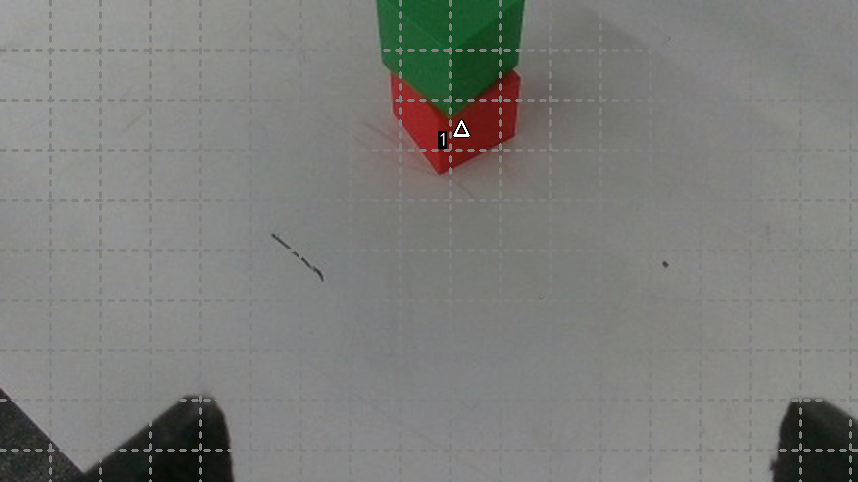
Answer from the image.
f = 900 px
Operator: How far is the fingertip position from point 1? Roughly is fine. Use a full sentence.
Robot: The distance from the fingertips to point 1 is 348 mm.
